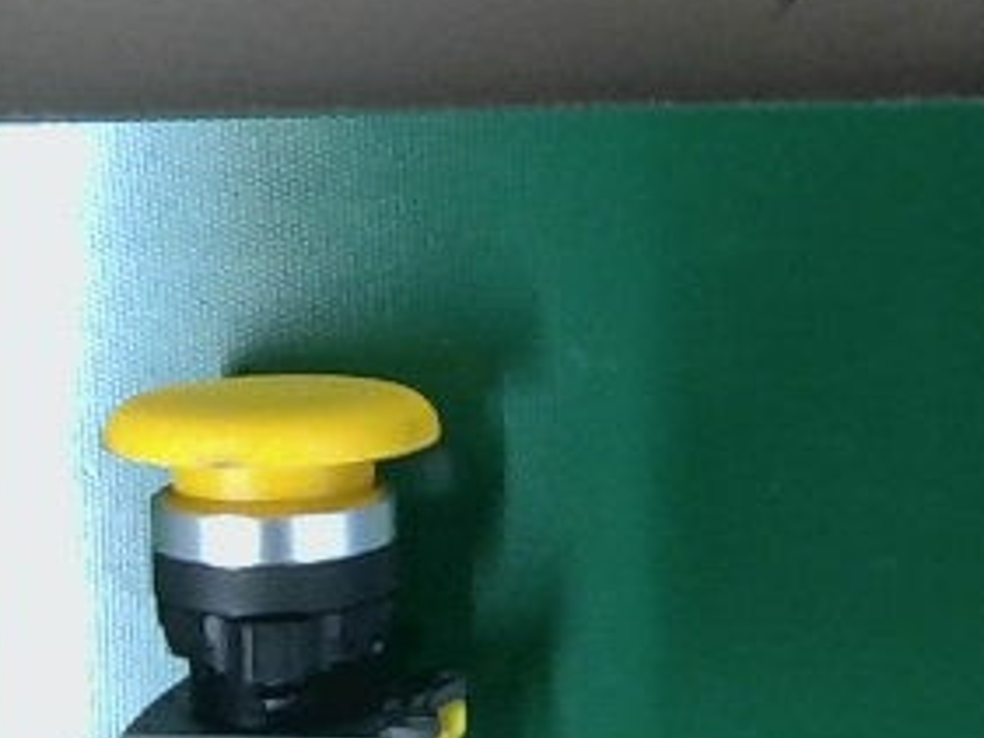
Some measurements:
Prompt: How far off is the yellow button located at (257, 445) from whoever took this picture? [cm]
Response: The depth is 18.6 centimeters.

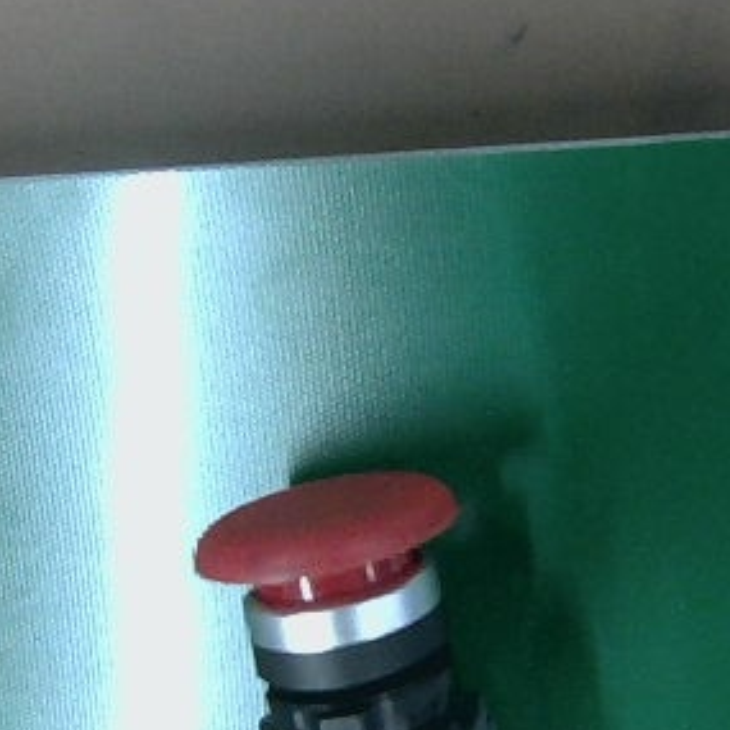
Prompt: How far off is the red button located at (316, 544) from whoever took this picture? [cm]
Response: The depth is 16.1 centimeters.

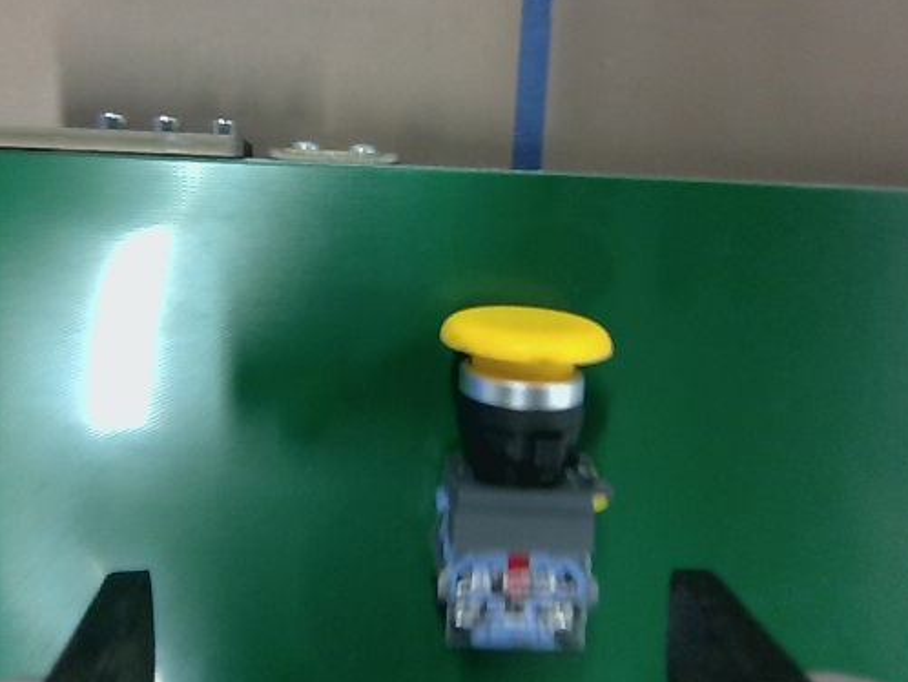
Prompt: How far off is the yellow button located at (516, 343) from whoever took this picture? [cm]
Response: The depth is 20.9 centimeters.

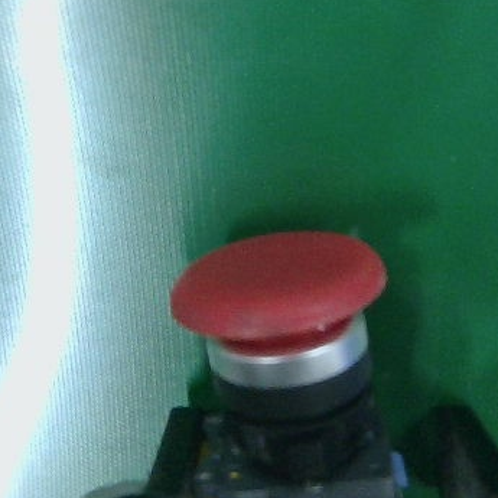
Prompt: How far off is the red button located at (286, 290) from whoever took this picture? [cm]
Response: The depth is 11.6 centimeters.

